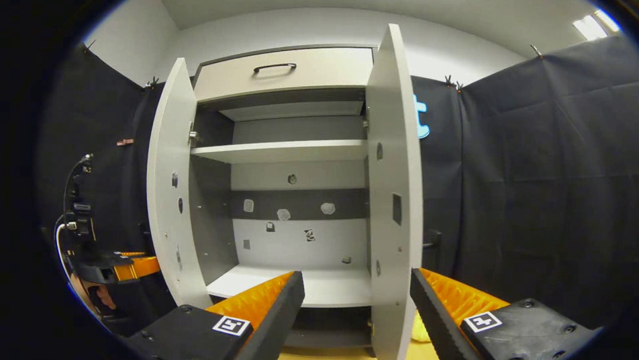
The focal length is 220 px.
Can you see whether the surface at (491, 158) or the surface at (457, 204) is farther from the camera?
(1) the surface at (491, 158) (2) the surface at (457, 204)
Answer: 2
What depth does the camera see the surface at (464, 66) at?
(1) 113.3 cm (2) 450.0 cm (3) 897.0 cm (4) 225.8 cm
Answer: 1
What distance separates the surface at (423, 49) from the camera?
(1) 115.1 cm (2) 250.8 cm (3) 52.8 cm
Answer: 1
